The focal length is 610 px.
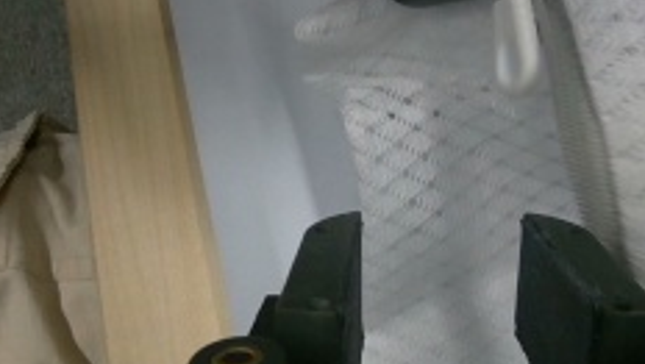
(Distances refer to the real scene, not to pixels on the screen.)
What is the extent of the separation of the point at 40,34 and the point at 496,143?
3.795ft

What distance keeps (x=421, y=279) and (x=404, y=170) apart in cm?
2.8

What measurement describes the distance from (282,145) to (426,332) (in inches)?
2.62

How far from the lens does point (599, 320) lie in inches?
2.53

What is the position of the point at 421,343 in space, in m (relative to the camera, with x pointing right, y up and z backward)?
(0.024, -0.040, -0.145)

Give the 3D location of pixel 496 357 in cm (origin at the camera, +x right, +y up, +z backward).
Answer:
(4.2, -4.2, -14.0)

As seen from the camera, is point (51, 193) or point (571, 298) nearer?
point (571, 298)

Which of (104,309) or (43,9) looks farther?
(43,9)

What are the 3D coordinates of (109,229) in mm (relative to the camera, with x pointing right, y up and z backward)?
(-65, -15, -196)

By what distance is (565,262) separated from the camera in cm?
7.5

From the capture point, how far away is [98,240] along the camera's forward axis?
0.195 meters

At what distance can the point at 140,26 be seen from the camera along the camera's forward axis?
217 millimetres

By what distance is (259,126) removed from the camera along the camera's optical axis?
179 mm

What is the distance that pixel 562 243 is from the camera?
8.0 centimetres

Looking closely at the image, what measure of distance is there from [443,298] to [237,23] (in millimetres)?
107

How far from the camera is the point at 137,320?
183 mm

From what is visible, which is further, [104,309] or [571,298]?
[104,309]

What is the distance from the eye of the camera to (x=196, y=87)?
0.189 metres

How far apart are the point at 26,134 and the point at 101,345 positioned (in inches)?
3.77

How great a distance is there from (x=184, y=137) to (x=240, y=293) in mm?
62

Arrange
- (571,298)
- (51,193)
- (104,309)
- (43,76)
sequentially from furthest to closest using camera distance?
(43,76) > (51,193) > (104,309) > (571,298)

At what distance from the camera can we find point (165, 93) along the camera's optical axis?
0.207 metres

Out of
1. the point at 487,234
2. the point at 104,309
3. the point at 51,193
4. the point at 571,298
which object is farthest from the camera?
the point at 51,193
